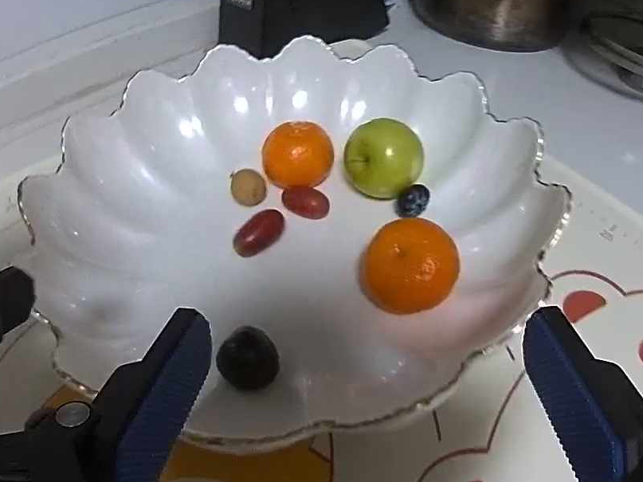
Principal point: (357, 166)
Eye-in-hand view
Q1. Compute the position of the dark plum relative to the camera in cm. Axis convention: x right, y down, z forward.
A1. (-5.1, 7.6, 19.9)

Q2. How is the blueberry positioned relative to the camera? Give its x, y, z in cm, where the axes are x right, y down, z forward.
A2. (2.8, 1.2, 28.7)

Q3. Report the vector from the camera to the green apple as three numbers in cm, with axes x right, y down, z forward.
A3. (1.0, -1.2, 28.7)

